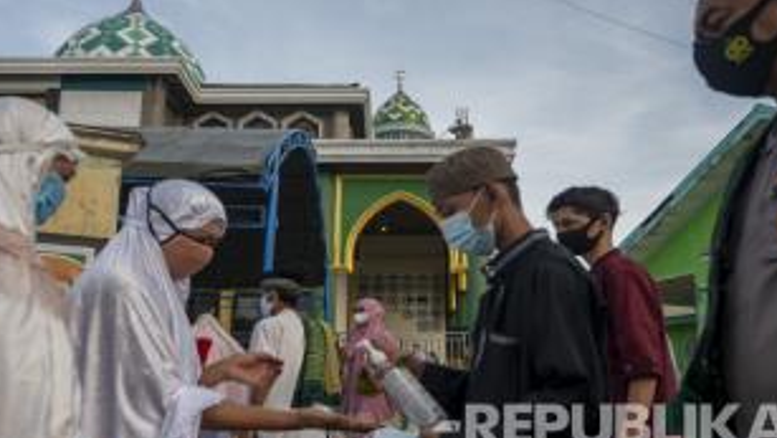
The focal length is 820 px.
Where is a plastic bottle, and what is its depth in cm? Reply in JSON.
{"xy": [403, 388], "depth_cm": 178.3}
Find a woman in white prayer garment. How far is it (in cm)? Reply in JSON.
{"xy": [163, 345], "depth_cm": 178.9}
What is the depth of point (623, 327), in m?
2.330
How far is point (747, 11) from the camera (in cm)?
140.9
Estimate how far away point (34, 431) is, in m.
1.375
